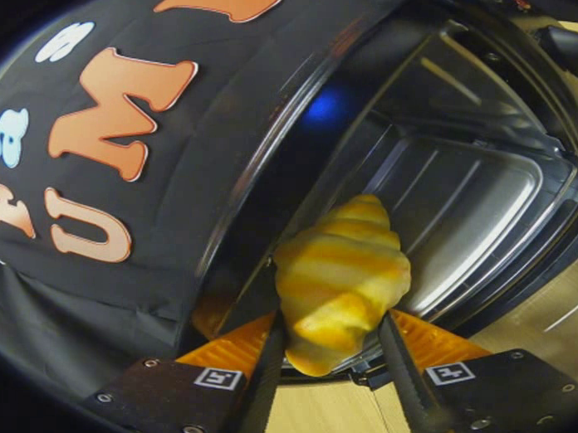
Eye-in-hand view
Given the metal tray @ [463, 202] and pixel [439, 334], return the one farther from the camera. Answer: the metal tray @ [463, 202]
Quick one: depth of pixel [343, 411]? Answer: around 245 mm
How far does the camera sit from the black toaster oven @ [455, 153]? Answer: around 166 mm
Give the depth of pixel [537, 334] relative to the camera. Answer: around 112 mm
